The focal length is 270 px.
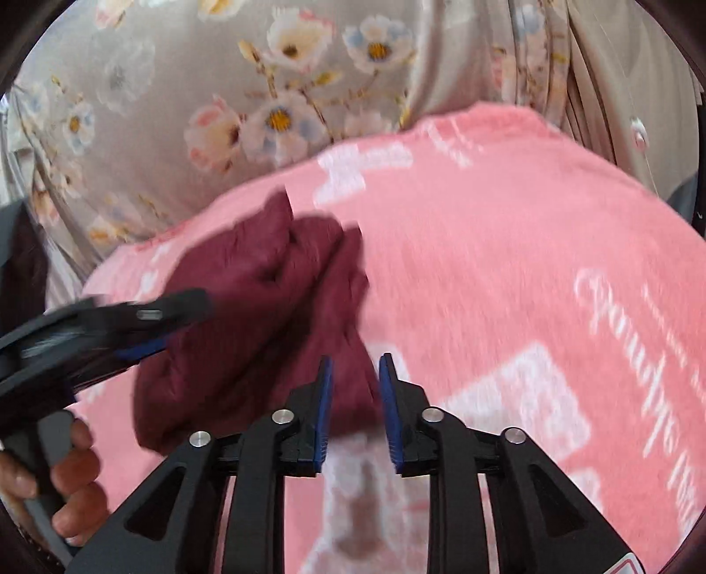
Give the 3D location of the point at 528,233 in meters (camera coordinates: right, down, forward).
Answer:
(0.194, -0.071, 0.257)

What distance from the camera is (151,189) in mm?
597

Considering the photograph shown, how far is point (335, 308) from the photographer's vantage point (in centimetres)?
23.2

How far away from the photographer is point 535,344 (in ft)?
0.551

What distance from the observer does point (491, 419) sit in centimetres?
14.4

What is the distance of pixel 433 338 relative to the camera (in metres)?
0.211

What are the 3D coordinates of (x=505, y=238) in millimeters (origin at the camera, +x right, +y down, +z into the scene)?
(166, -65, 266)

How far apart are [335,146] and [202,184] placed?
0.391m

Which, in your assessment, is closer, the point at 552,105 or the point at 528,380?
the point at 528,380

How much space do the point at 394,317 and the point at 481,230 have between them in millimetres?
155

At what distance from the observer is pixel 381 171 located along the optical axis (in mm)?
485

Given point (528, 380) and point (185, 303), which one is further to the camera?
point (528, 380)

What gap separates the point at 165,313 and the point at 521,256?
0.294 metres

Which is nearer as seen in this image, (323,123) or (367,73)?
(367,73)

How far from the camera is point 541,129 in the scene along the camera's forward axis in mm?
447

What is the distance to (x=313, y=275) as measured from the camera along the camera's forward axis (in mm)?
236

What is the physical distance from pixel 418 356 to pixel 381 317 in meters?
0.056

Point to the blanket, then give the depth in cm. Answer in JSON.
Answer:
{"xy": [508, 247], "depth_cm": 25.5}
